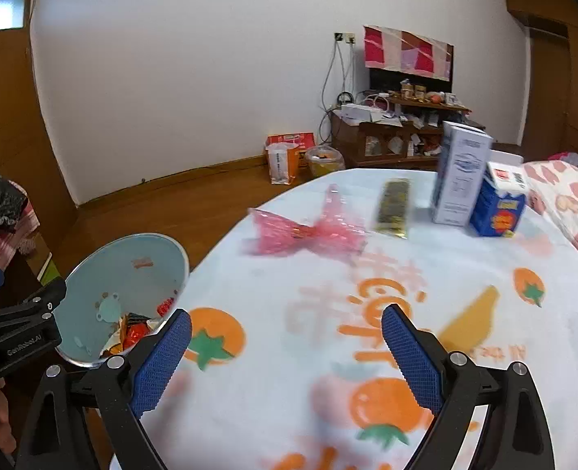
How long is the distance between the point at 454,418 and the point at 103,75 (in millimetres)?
2213

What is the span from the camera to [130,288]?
1.174 ft

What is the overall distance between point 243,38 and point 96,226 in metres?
1.76

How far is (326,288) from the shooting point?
226 mm

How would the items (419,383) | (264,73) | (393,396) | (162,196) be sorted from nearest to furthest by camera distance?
(419,383), (393,396), (264,73), (162,196)

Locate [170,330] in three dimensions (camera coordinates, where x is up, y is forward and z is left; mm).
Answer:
(-38, 86, 47)

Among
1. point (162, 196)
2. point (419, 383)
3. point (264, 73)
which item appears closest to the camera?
point (419, 383)

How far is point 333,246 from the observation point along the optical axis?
266mm

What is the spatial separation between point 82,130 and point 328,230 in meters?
2.21

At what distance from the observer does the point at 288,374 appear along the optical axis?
162 mm

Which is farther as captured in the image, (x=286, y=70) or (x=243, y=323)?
(x=286, y=70)

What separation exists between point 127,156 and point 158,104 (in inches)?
19.73

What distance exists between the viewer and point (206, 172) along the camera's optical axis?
6.297 feet

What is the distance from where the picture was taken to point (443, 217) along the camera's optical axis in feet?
0.93

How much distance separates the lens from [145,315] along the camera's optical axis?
0.38m

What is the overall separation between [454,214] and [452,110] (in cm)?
195.2

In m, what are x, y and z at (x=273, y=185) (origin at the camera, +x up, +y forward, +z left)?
(0.342, 1.702, 0.107)

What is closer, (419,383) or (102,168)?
(419,383)

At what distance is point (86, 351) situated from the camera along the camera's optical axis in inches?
9.40

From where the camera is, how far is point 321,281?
23.3 centimetres

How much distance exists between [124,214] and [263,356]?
6.209 feet

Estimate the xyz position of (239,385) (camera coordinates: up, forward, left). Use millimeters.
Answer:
(-106, 154, 35)

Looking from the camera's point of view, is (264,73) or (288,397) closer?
(288,397)
